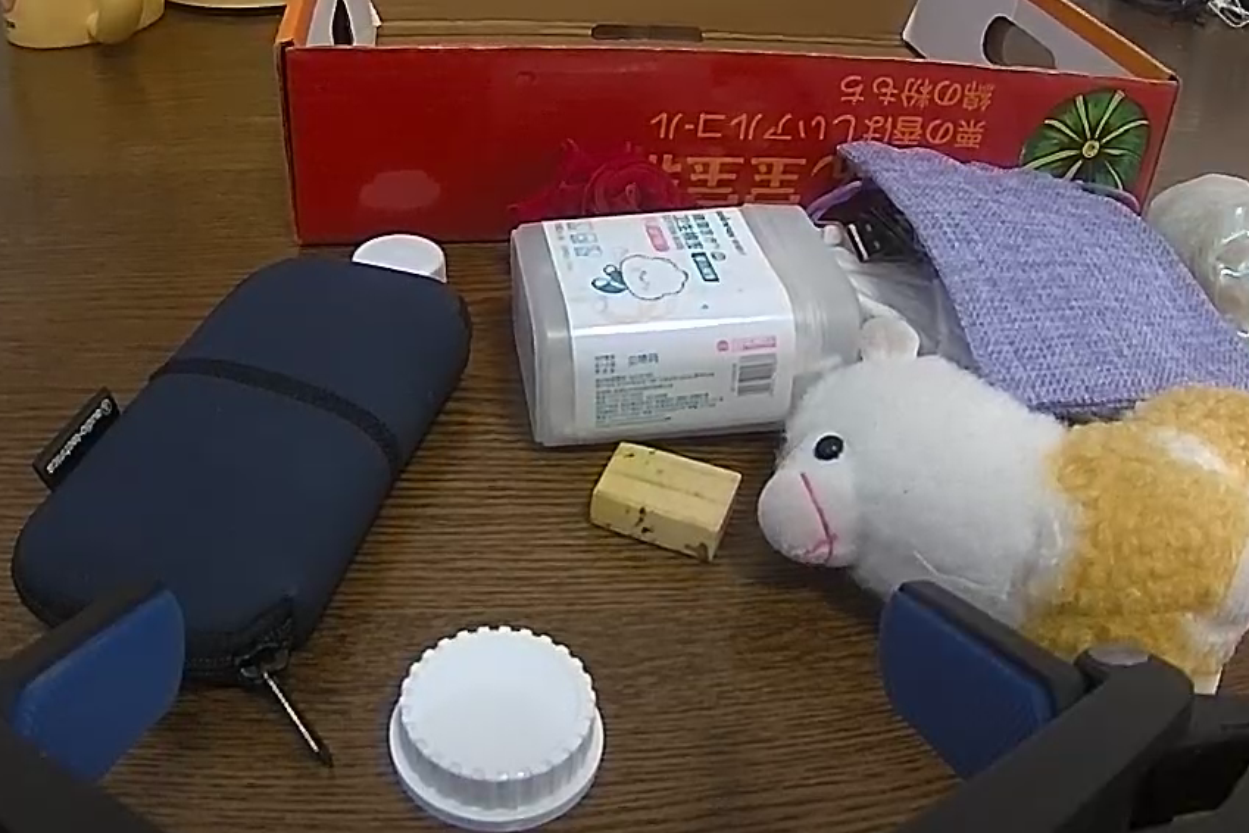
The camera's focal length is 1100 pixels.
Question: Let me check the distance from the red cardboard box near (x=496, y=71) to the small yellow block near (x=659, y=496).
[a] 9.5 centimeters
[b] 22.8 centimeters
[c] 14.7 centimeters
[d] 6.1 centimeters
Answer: c

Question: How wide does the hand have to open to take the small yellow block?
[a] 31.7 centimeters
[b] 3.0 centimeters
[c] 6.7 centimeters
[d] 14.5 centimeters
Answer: b

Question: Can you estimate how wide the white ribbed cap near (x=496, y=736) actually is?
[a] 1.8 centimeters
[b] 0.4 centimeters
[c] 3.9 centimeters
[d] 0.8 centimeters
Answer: c

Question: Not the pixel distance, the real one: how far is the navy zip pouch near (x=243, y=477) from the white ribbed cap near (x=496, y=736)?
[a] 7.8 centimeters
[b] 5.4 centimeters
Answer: a

